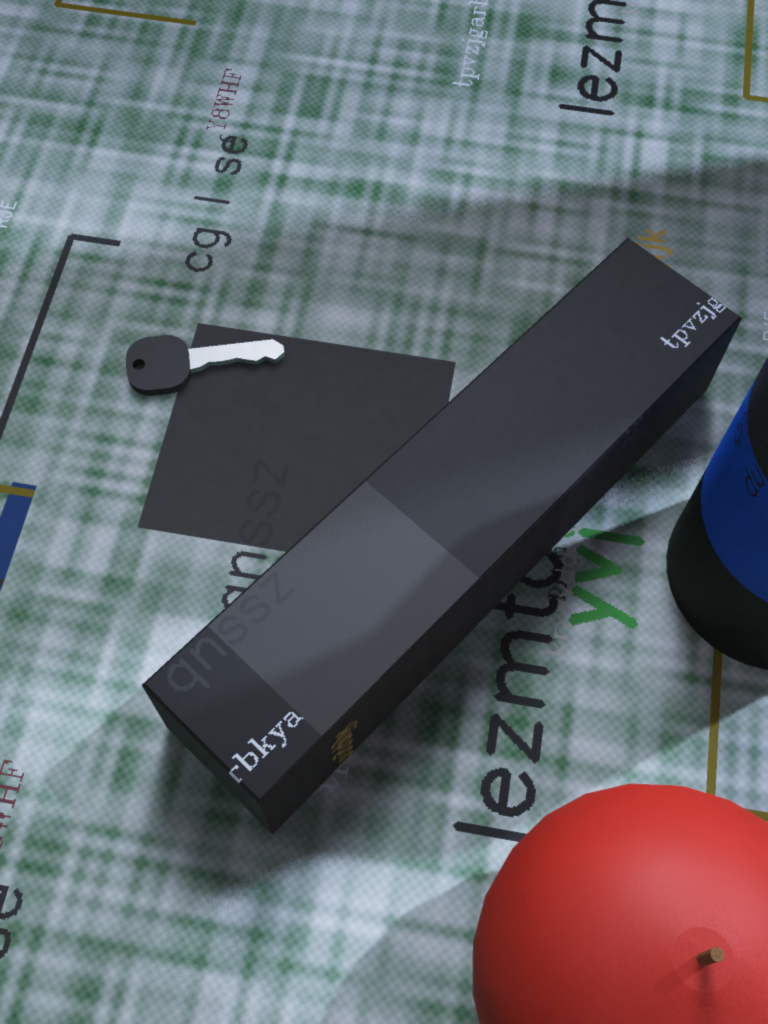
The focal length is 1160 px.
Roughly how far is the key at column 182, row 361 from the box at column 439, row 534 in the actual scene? It comes to 114 mm.
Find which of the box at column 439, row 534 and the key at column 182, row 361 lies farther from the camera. Farther: the key
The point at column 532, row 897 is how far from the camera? 237 mm from the camera.
